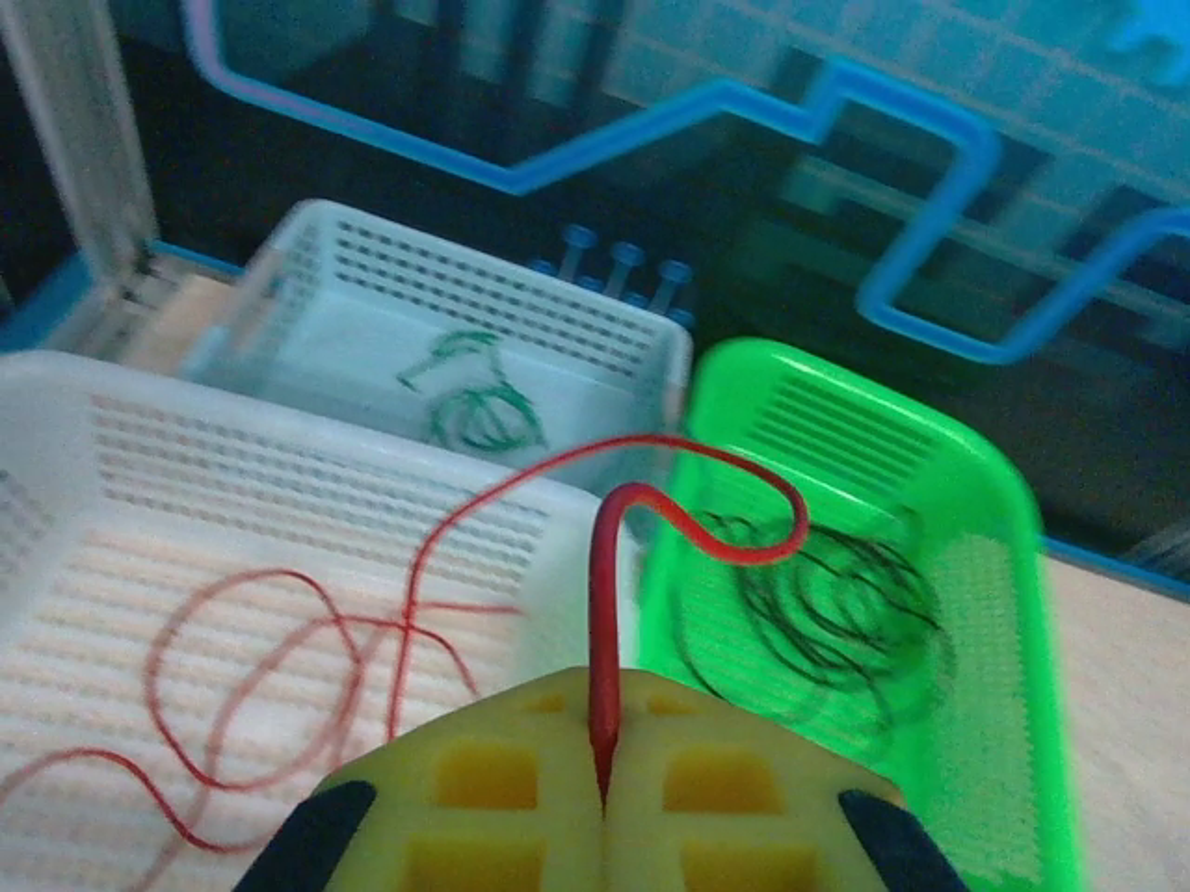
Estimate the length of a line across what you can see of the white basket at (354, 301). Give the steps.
Actual span ≈ 29.8 cm
Edge pixels: (241, 285), (680, 405)
Span in pixels = √((680 − 241)² + (405 − 285)²) = 455 px
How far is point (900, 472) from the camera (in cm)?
58.8
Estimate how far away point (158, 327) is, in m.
0.539
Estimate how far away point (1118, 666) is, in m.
0.597
